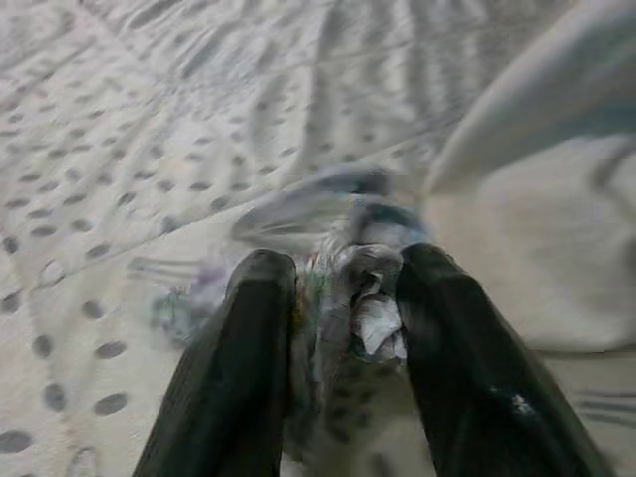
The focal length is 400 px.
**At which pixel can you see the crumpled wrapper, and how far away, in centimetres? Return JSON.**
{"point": [359, 299], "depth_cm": 9.3}

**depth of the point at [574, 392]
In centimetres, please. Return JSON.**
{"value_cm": 11.6}

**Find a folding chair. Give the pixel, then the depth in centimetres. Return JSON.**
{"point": null, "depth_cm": null}

